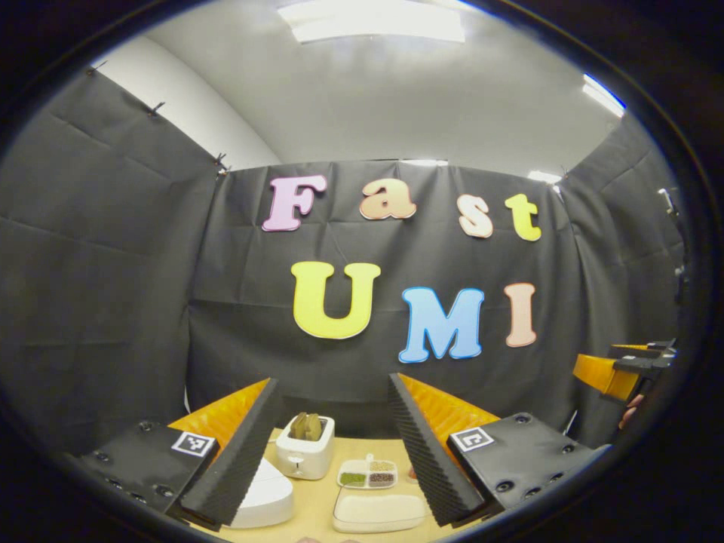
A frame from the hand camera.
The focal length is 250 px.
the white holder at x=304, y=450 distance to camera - 42.3 cm.
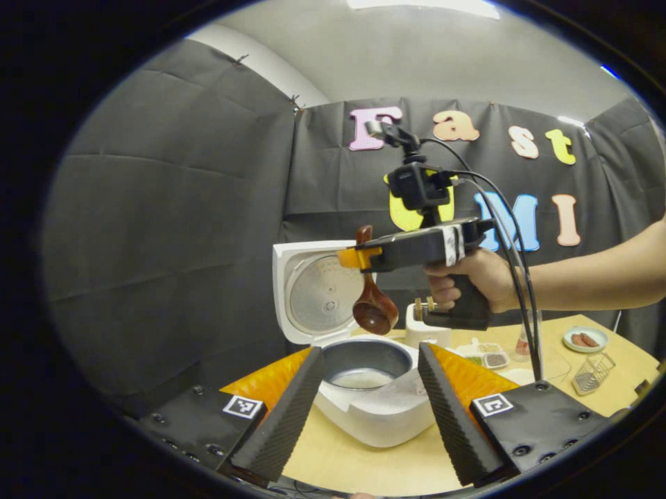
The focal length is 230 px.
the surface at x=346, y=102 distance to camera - 103.7 cm.
